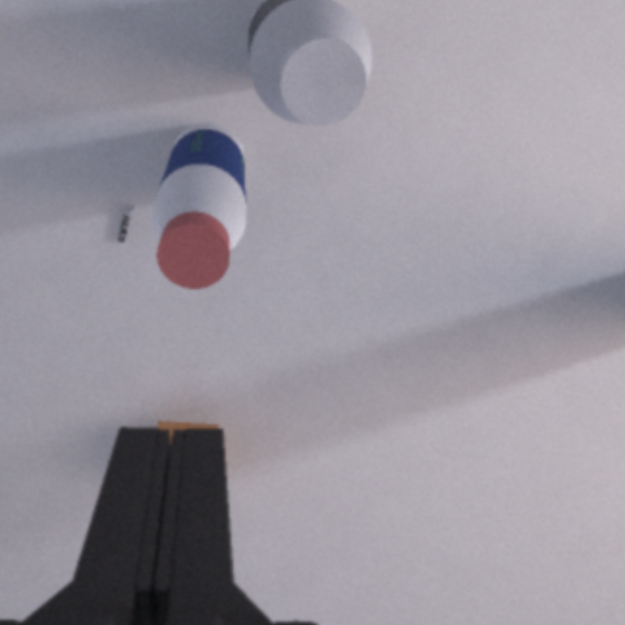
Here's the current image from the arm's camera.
From this vantage point, how far off is the bolt at x=124, y=226? (in mm) Digits only.
Answer: 353
distance from the bottle at x=201, y=207 to the bolt at x=124, y=226? (in mm) Digits only.
Answer: 134
Pick the farther one: point x=539, y=423 or the bottle at x=201, y=207.
Answer: point x=539, y=423
Range to point x=205, y=58? (in mm) Digits only.
Answer: 311
What is the distance between the camera and point x=485, y=587? (in mm) Digits only.
Answer: 598
If I'm looking through this camera, how far away is point x=213, y=340? (in mm) Digits only.
Answer: 415
